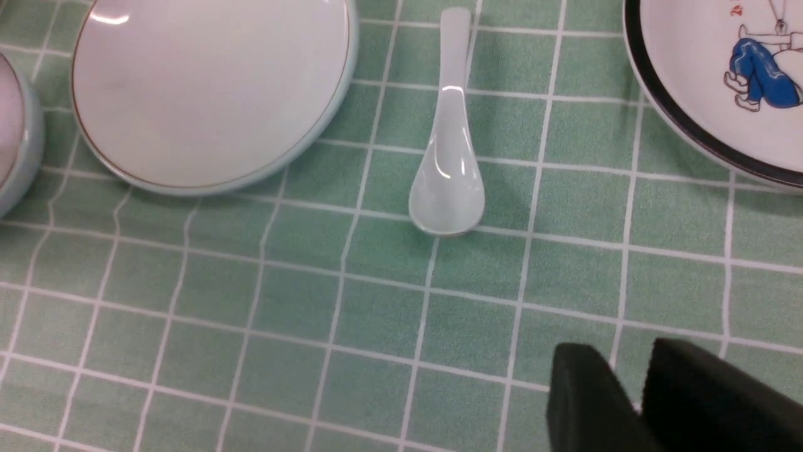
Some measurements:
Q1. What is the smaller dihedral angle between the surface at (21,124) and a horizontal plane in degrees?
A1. 1

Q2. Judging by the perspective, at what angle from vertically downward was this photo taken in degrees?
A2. 18

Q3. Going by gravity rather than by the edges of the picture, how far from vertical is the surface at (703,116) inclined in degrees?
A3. 55

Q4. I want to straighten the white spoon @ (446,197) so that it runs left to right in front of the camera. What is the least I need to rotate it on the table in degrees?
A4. 89

